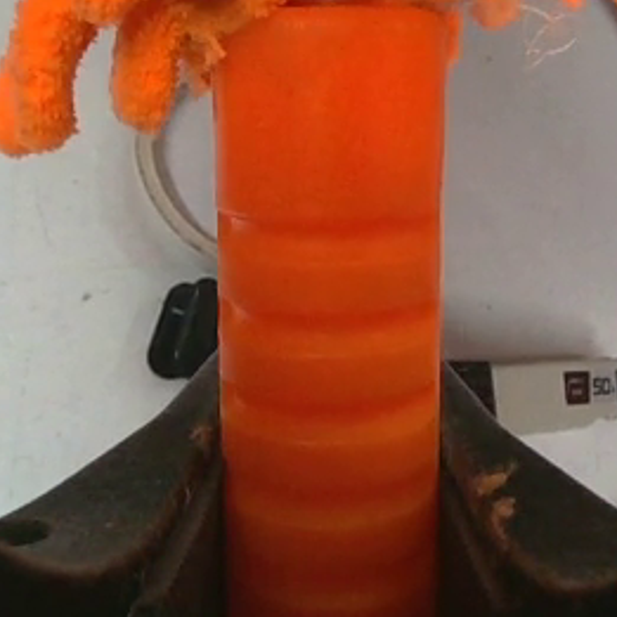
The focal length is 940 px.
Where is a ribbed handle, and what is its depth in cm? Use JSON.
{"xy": [327, 93], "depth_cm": 8.6}
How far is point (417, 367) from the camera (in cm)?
9.4
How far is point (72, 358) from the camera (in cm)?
32.5
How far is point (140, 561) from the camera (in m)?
0.066
